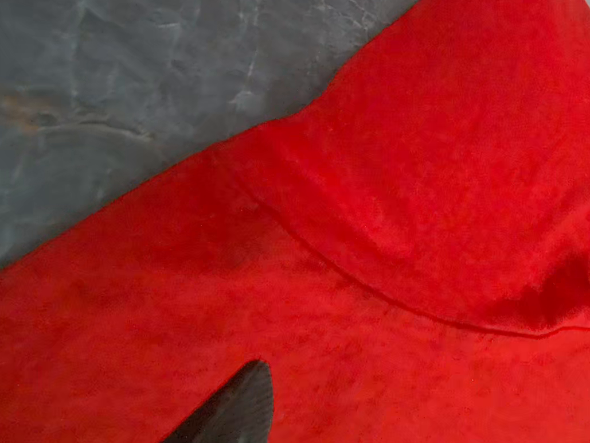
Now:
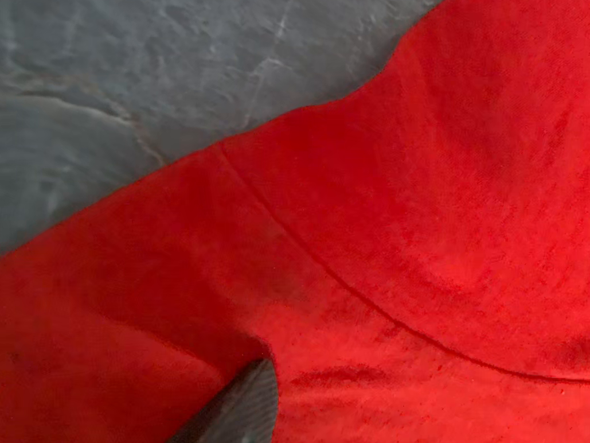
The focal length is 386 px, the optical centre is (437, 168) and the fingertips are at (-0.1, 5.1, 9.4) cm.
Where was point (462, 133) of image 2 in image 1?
[391, 135]
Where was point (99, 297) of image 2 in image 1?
[132, 255]
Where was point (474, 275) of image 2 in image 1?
[409, 243]
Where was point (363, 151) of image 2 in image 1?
[314, 149]
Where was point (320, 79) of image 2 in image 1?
[279, 102]
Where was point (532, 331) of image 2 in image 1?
[462, 289]
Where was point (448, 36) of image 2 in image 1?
[375, 65]
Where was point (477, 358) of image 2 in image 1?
[415, 308]
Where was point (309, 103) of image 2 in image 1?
[273, 117]
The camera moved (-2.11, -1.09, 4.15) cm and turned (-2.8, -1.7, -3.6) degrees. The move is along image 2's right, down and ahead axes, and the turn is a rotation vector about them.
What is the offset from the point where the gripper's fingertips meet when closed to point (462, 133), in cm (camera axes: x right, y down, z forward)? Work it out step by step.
Same point in image 1: (391, 135)
Lens distortion: small
Corrected for the turn = (391, 135) rotated by (2.8, 1.7, 3.6) degrees = (405, 114)
Shift in x = 405 − 462 = -57 px
Pixels from centre = 405 − 437 = -32 px
Depth = (focal length × move right − pixels from centre × move ahead) / shift = (386 × (-2.11) − (-32) × 4.15) / (-57) = (-814.46 − (-132.8)) / (-57) = -681.66 / (-57) = 12.0 cm
Right of the camera = (x − centre x) × depth / focal length = (462 − 437) × 12.0 / 386 = 0.8 cm
Down from the camera = (y − centre y) × depth / focal length = (133 − 168) × 12.0 / 386 = -1.1 cm
Offset = (right, down, depth) − fingertips = (0.8, -1.1, 12.0) − (-0.1, 5.1, 9.4) = (0.9, -6.2, 2.6) cm
Between the fingers? no
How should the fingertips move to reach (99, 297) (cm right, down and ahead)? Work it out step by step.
Same point in image 1: (132, 255)
Lens distortion: small
Corrected for the turn = (132, 255) rotated by (2.8, 1.7, 3.6) degrees = (149, 215)
Shift in y = 215 − 297 = -82 px
Pixels from centre = 215 − 168 = 47 px
Depth = (focal length × move down − pixels from centre × move ahead) / shift = (386 × (-1.09) − 47 × 4.15) / (-82) = (-420.74 − 195.05) / (-82) = -615.79 / (-82) = 7.5 cm
Right of the camera = (x − centre x) × depth / focal length = (99 − 437) × 7.5 / 386 = -6.6 cm
Down from the camera = (y − centre y) × depth / focal length = (297 − 168) × 7.5 / 386 = 2.5 cm
Offset = (right, down, depth) − fingertips = (-6.6, 2.5, 7.5) − (-0.1, 5.1, 9.4) = (-6.5, -2.6, -1.9) cm
Between the fingers? no
